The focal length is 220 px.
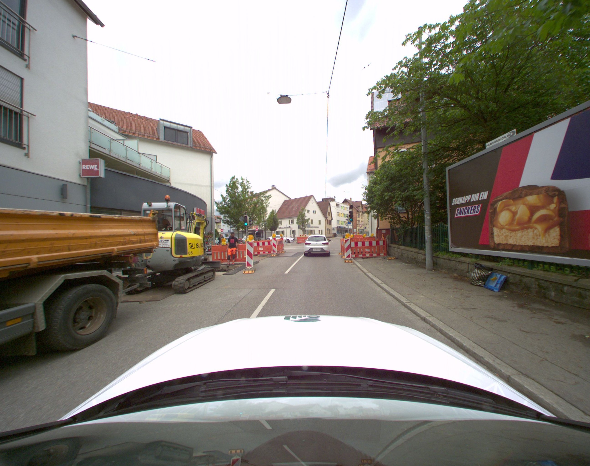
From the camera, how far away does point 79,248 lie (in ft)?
10.1

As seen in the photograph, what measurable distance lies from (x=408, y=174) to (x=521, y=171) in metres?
5.36

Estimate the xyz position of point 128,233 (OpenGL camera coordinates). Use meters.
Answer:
(-3.03, -0.02, -3.91)

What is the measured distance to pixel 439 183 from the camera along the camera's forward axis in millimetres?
7861

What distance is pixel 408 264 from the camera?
9.81 meters

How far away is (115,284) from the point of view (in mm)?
3834

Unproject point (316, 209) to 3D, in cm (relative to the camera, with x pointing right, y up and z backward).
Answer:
(425, 538, -5538)

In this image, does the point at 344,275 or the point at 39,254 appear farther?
the point at 344,275

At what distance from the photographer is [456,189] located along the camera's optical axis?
7.00 meters

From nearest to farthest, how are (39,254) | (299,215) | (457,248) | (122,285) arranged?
(39,254)
(122,285)
(457,248)
(299,215)

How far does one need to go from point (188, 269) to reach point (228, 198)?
19072 millimetres

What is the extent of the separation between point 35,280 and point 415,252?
430 inches

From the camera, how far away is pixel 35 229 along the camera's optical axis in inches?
101

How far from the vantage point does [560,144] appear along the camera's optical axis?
415cm

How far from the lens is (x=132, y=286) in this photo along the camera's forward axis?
166 inches

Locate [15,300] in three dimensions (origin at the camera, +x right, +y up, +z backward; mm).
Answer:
(-3392, -809, -2637)

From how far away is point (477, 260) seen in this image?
6224 millimetres

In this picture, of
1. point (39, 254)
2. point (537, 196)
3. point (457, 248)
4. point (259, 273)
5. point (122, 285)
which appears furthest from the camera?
point (259, 273)

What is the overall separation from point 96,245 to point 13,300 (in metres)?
0.98

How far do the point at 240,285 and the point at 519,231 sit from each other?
7090 mm

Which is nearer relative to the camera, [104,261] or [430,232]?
[104,261]

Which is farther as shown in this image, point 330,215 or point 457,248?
point 330,215

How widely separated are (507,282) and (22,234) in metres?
8.61
